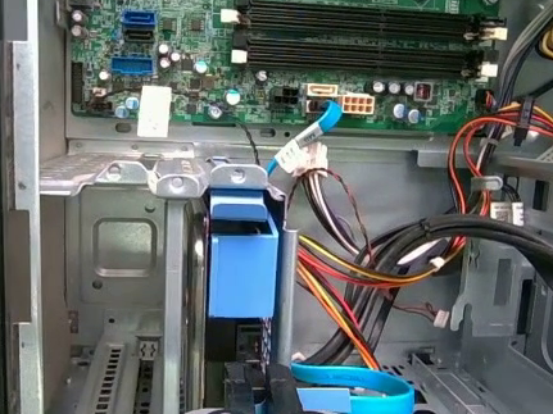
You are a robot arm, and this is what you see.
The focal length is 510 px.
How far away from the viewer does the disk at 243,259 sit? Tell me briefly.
Looking through the camera, the disk at 243,259 is about 15.7 cm away.
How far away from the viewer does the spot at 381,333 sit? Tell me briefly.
Looking through the camera, the spot at 381,333 is about 34.6 cm away.
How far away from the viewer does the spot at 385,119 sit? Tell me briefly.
Looking through the camera, the spot at 385,119 is about 30.7 cm away.
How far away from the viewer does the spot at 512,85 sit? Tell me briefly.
Looking through the camera, the spot at 512,85 is about 30.8 cm away.
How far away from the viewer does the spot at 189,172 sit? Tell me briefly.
Looking through the camera, the spot at 189,172 is about 15.2 cm away.
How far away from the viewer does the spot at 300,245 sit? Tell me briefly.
Looking through the camera, the spot at 300,245 is about 26.0 cm away.
